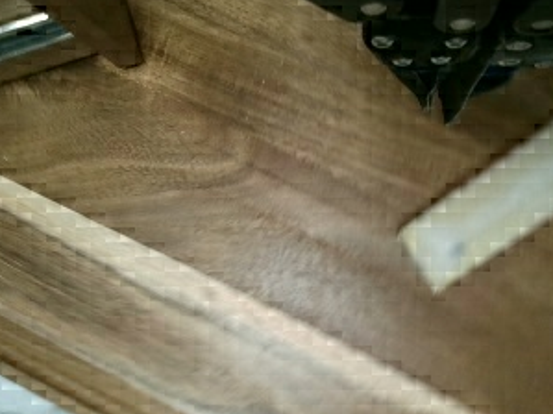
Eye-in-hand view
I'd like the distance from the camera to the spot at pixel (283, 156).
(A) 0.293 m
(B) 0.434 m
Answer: (A) 0.293 m
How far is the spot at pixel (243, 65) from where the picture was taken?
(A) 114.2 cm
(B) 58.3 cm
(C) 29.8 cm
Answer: (C) 29.8 cm
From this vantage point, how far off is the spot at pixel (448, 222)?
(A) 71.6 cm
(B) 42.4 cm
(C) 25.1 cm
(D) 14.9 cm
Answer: (C) 25.1 cm
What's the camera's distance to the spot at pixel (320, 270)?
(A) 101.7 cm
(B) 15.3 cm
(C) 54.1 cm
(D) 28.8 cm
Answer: (D) 28.8 cm
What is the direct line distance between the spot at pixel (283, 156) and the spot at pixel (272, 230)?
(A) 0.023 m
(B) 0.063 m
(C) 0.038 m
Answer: (C) 0.038 m
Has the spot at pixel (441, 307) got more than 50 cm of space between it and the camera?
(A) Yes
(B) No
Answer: (B) No
